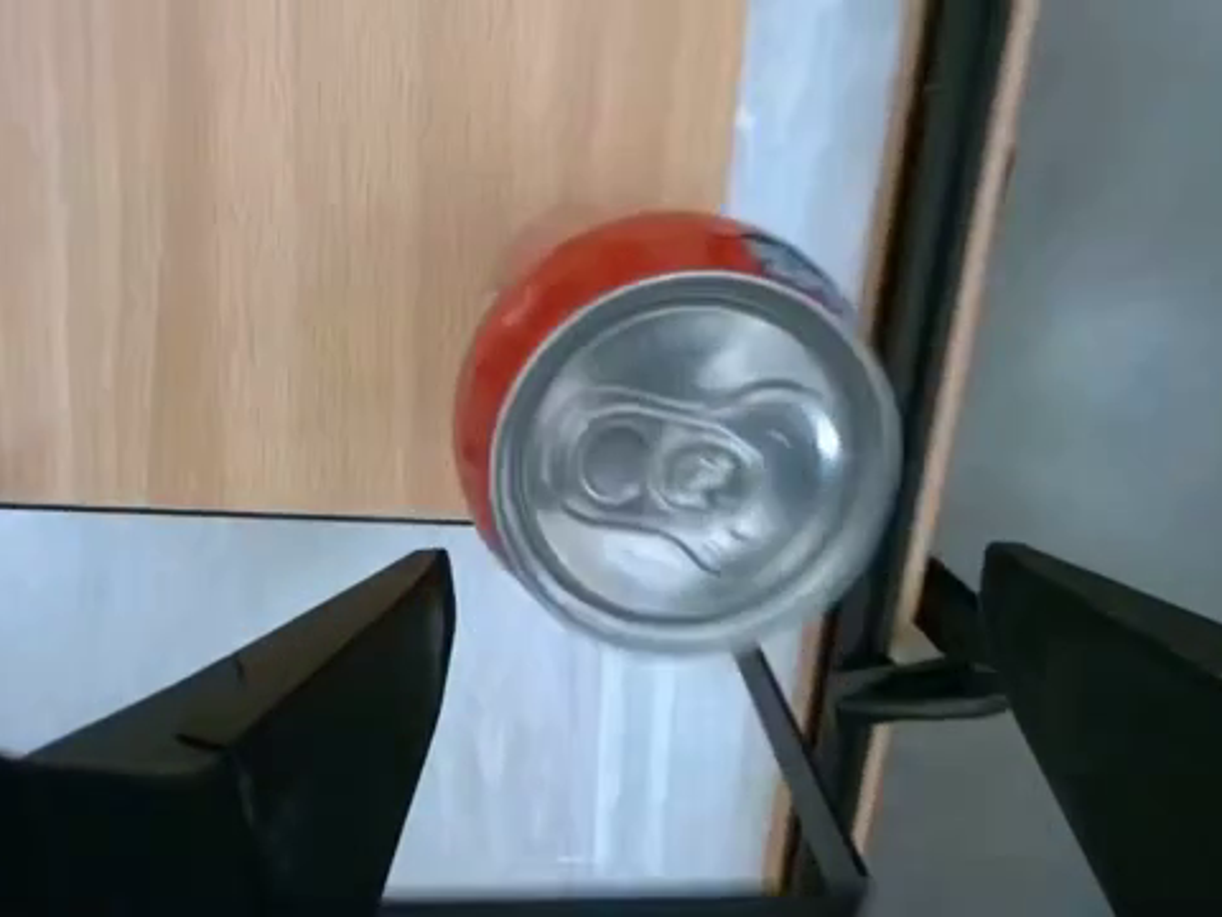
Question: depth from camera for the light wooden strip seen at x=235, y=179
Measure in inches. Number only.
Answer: 8.1

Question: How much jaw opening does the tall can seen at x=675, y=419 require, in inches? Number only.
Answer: 2.2

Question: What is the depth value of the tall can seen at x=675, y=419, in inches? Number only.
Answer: 4.4

